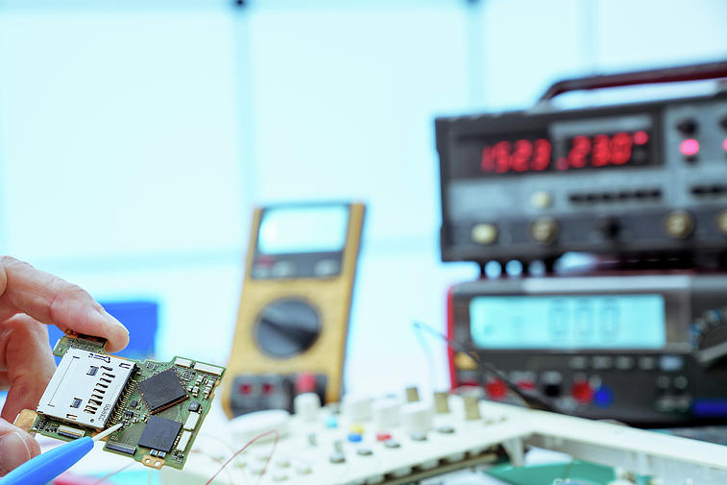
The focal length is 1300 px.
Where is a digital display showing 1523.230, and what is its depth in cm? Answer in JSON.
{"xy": [552, 153], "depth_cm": 88.2}
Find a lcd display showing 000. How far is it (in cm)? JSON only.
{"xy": [569, 321], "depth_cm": 84.6}
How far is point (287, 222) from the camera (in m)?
0.95
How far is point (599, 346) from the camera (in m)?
0.84
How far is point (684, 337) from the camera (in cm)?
81.6
